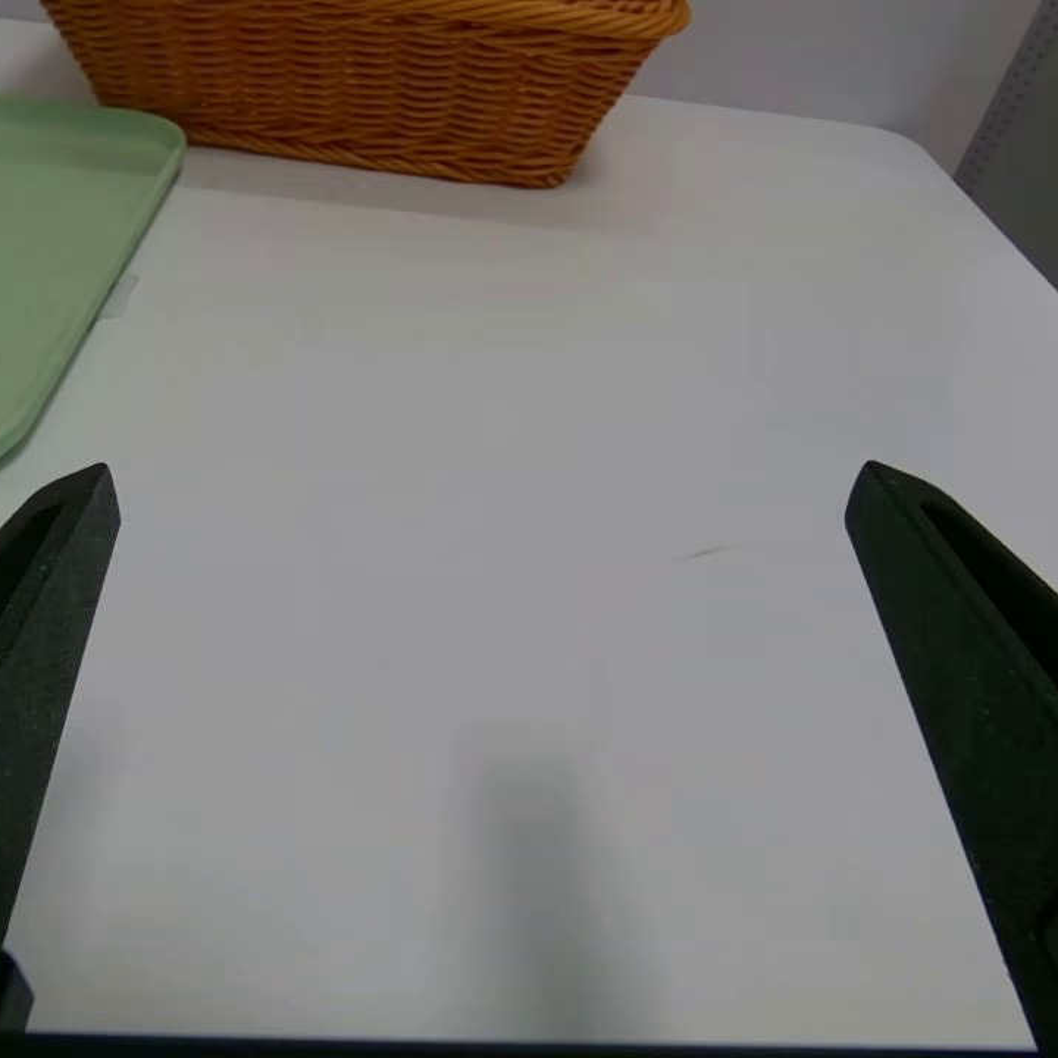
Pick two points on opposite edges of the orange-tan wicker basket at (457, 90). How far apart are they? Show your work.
Physical span ≈ 23.5 cm
Edges: (96, 93), (620, 93)
Span in pixels = 620 − 96 = 524 px
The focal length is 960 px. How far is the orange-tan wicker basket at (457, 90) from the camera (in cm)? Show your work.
Depth = focal length × physical span / span in pixels = 960 × 23.5 / 524 = 43.1 cm
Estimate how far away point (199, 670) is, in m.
0.223
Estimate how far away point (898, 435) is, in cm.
32.5
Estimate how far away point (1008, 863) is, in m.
0.085
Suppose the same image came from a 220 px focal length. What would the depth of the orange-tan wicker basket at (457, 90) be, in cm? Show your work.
Depth = focal length × physical span / span in pixels = 220 × 23.5 / 524 = 9.9 cm
